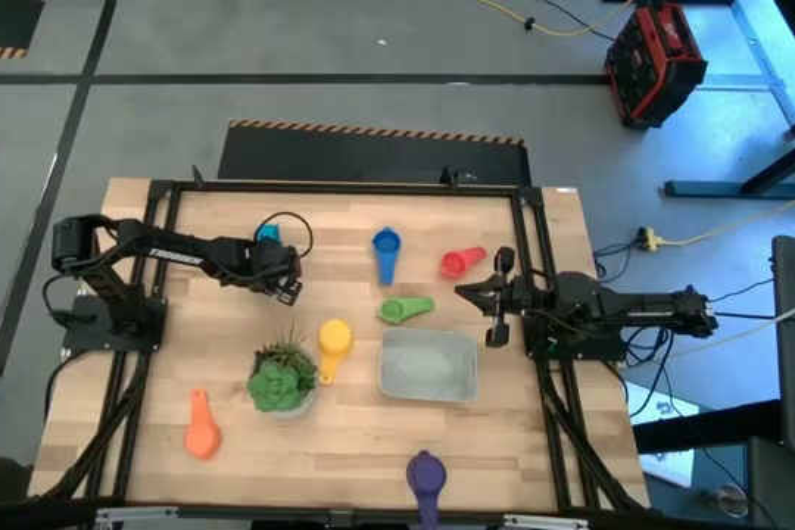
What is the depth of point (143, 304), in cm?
93.8
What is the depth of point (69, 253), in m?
0.674
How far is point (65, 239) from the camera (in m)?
0.682
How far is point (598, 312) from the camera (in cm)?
84.9
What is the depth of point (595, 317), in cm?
84.9
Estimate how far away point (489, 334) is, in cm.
89.0
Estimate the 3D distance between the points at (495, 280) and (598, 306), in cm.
19.1
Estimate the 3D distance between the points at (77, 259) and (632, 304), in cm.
94.9
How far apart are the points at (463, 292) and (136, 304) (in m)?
0.627
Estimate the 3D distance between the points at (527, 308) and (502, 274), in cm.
9.6
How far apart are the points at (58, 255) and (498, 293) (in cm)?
74.0
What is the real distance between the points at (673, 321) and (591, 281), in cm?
27.3
